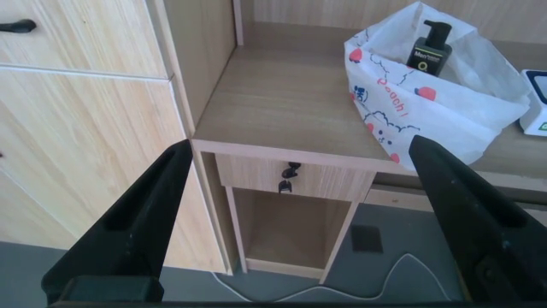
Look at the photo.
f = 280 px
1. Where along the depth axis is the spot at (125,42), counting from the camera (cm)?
approximately 34.3 cm
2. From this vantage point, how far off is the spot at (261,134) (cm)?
approximately 46.2 cm
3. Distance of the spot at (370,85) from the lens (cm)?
approximately 44.4 cm
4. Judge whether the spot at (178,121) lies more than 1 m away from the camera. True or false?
false
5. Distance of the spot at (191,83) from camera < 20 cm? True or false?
false
